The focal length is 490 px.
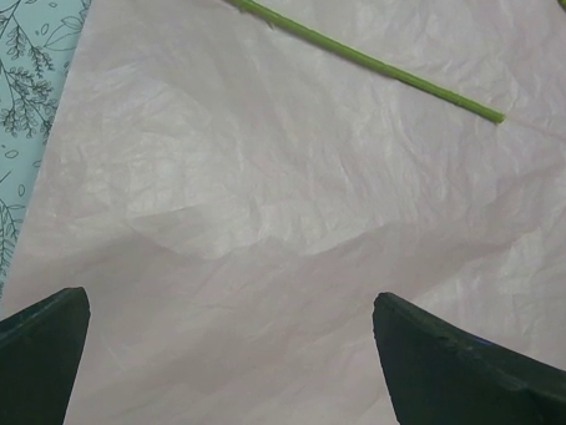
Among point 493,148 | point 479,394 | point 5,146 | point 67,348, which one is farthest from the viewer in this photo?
point 493,148

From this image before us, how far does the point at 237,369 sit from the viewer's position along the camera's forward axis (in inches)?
11.67

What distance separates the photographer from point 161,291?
280 mm

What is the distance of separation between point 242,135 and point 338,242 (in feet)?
0.294

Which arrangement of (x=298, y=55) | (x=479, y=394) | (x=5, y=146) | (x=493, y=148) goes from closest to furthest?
1. (x=479, y=394)
2. (x=5, y=146)
3. (x=298, y=55)
4. (x=493, y=148)

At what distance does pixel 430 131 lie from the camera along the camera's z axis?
0.327 m

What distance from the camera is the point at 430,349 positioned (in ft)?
0.356

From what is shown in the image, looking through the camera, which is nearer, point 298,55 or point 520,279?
point 298,55

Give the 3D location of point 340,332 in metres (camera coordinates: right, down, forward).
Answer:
(0.037, 0.077, 0.316)

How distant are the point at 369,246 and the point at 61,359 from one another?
0.229 metres

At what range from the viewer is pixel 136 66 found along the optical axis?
0.276 meters

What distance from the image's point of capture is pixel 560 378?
0.285 ft

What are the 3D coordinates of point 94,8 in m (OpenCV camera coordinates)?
(-0.105, -0.114, 0.269)

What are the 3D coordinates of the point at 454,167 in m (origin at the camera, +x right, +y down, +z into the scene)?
(0.111, -0.029, 0.333)

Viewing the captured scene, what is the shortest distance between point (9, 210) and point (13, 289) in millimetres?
45

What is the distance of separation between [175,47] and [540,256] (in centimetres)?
28.0

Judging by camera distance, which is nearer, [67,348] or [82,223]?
[67,348]

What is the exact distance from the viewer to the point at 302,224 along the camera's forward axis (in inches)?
12.00

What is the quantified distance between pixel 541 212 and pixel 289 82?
0.196m

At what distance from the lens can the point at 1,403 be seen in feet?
0.290

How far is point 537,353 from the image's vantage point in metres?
0.357

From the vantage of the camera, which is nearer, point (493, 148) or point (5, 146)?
point (5, 146)

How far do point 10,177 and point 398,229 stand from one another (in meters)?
0.237
